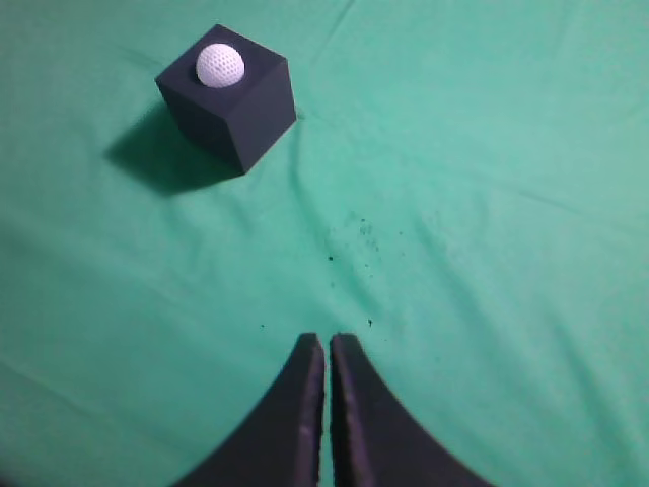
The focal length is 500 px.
> distance camera the surface at (416, 218)
The surface at (416, 218) sits about 44.5 cm away.
> distance camera the surface at (152, 377)
The surface at (152, 377) sits about 38.8 cm away.
> distance camera the cube at (242, 112)
The cube at (242, 112) sits about 41.7 cm away.
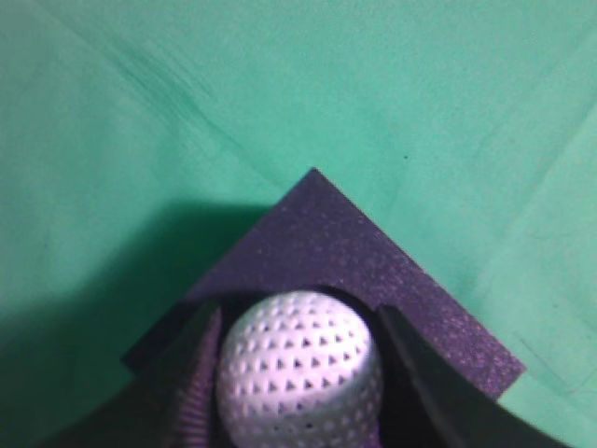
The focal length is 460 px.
> distance camera the ball at (298, 368)
The ball at (298, 368) sits about 9.4 cm away.
> distance camera the surface at (337, 410)
The surface at (337, 410) sits about 9.1 cm away.
> distance camera the surface at (426, 21)
The surface at (426, 21) sits about 24.7 cm away.
